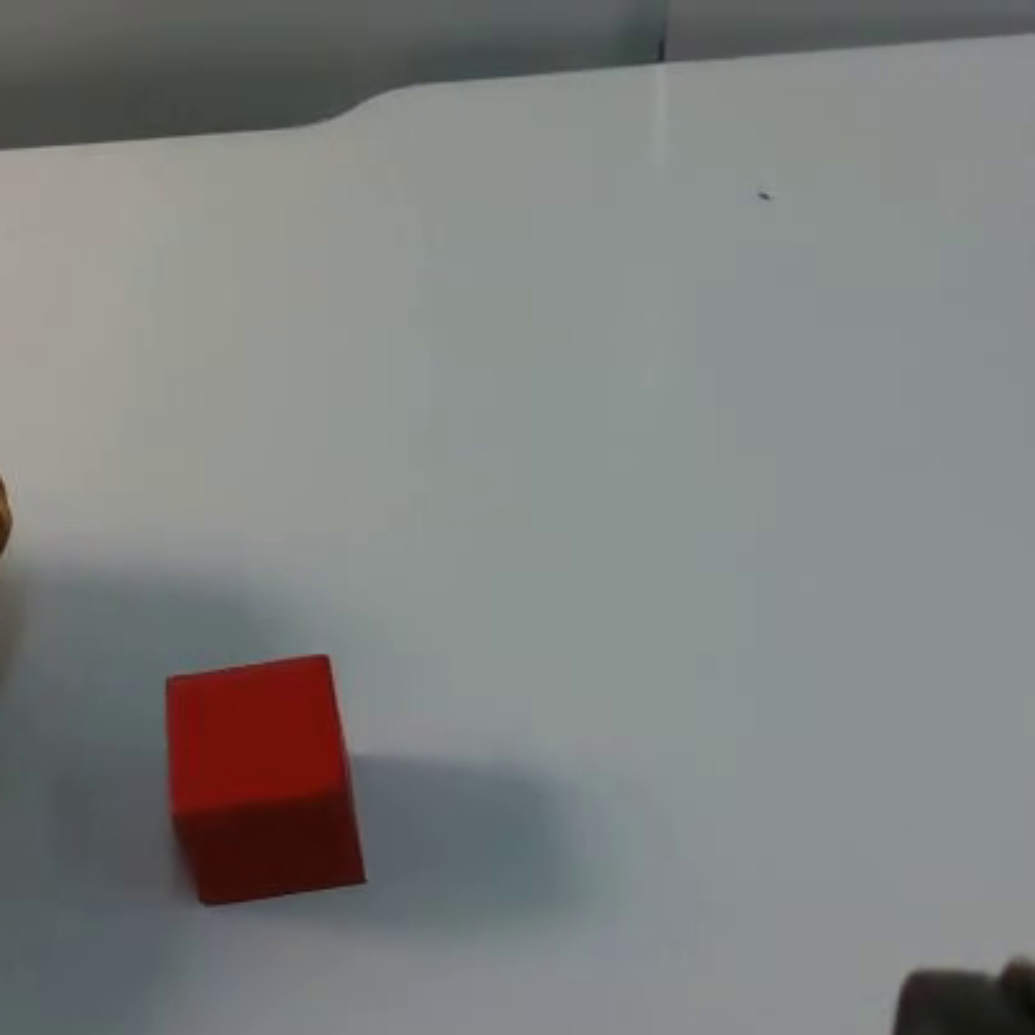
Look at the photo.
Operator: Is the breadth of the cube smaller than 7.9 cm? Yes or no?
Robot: yes
